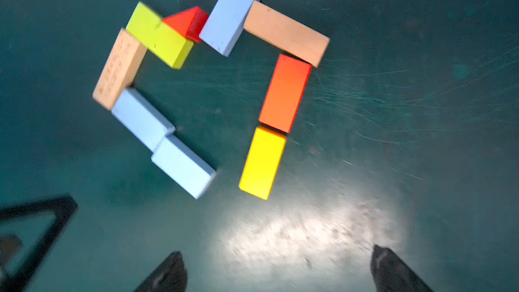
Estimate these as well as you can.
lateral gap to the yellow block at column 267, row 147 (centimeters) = 1 to the left
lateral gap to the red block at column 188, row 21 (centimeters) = 8 to the left
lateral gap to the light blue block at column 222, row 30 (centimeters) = 5 to the left
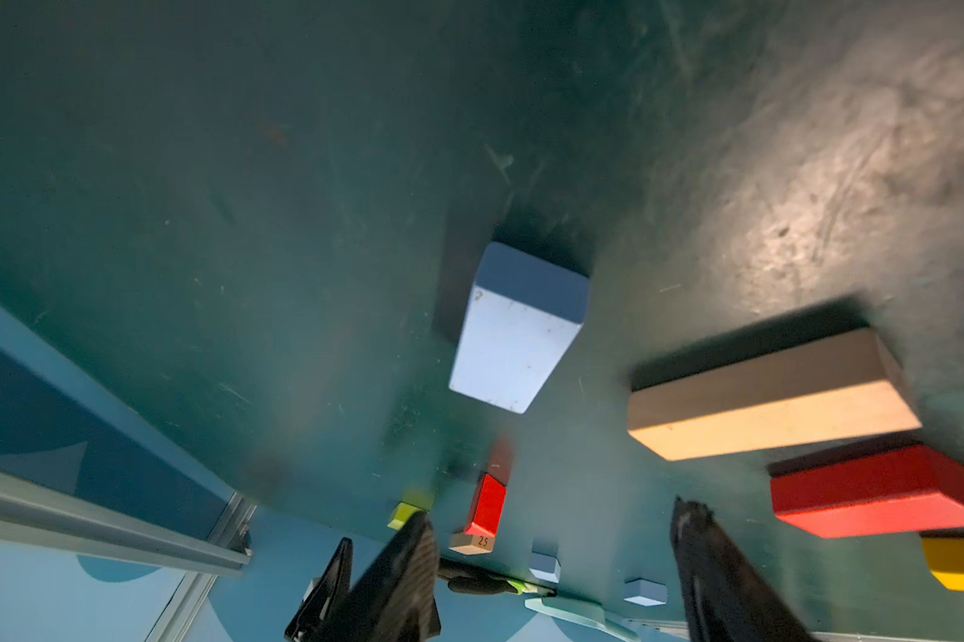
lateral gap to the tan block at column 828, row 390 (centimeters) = 6 to the right
